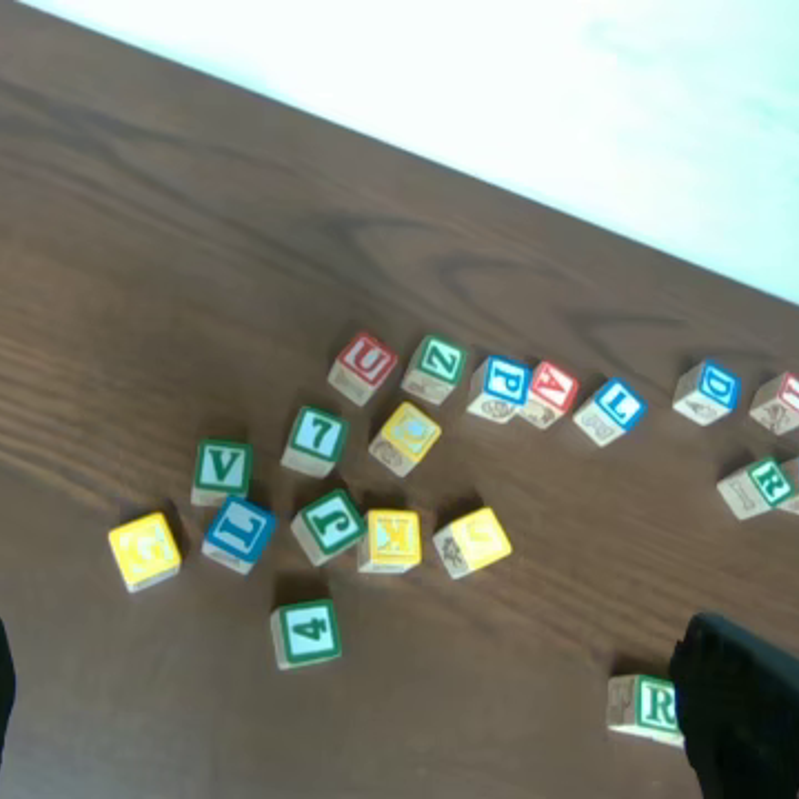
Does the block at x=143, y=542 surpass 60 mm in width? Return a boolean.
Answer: False
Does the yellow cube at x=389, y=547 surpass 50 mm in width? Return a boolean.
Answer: False
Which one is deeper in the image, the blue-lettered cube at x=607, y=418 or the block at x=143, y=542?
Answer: The blue-lettered cube
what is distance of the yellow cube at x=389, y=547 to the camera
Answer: ~41.2 cm
